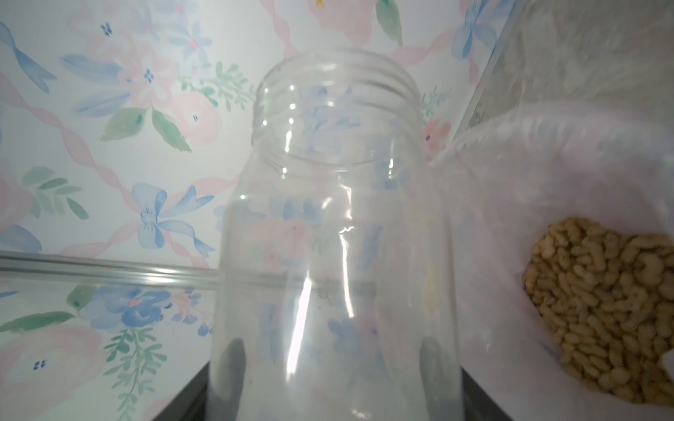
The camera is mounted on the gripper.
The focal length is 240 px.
**What is the depth value of the moldy peanuts @ (x=601, y=310)? Give it in cm. Roughly is fine. Answer in JSON.**
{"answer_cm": 31}

**Is the surface at (x=343, y=309) nearer the camera than the surface at (x=512, y=93) is? Answer in JSON.**
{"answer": true}

**Could you tell me how far apart the surface at (x=545, y=86) and the moldy peanuts @ (x=601, y=310) really are? Give it in cm. Roughly is fine. Answer in JSON.**
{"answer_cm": 35}

**the depth at the surface at (x=76, y=66)? Give it in cm. Roughly is fine. Answer in JSON.**
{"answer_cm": 39}

**How far are the surface at (x=177, y=257) and the surface at (x=512, y=93) from each other? Give it in cm. Roughly is fine. Answer in JSON.**
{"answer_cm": 81}

**please estimate depth for the surface at (x=161, y=164)
Give it in cm. Roughly is fine. Answer in JSON.**
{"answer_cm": 48}

